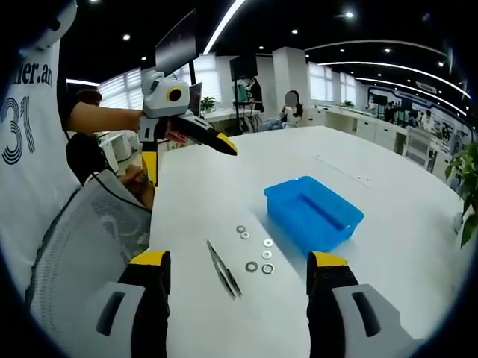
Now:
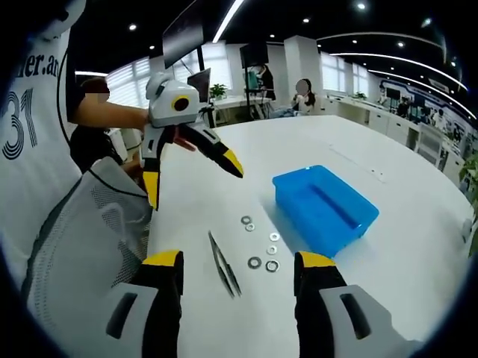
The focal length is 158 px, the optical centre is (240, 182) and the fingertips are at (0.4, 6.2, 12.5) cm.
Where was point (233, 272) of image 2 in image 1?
[232, 276]
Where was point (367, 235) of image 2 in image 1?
[354, 236]
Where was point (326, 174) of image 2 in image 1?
[313, 183]
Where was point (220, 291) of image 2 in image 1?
[221, 293]
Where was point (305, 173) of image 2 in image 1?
[294, 184]
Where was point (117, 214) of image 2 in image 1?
[115, 224]
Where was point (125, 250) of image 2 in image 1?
[125, 258]
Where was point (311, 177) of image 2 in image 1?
[300, 187]
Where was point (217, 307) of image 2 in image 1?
[220, 309]
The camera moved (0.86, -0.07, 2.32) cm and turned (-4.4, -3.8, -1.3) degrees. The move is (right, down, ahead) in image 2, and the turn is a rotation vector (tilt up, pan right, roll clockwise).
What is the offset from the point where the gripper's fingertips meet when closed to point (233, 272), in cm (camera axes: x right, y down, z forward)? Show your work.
In image 1: (232, 276)
Lens distortion: too large to triangulate
Estimated depth ≈ 19.1 cm
Right of the camera ≈ -1.0 cm
Down from the camera ≈ 12.3 cm
Offset = (right, down, depth) - fingertips = (-1.0, 12.3, 19.1) - (0.4, 6.2, 12.5) = (-1.4, 6.1, 6.6) cm
Between the fingers? no
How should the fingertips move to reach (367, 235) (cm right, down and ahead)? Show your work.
In image 1: (354, 236)
Lens distortion: too large to triangulate
Estimated depth ≈ 19.9 cm
Right of the camera ≈ 22.1 cm
Down from the camera ≈ 9.2 cm
Offset = (right, down, depth) - fingertips = (22.1, 9.2, 19.9) - (0.4, 6.2, 12.5) = (21.7, 3.0, 7.4) cm
Between the fingers? no
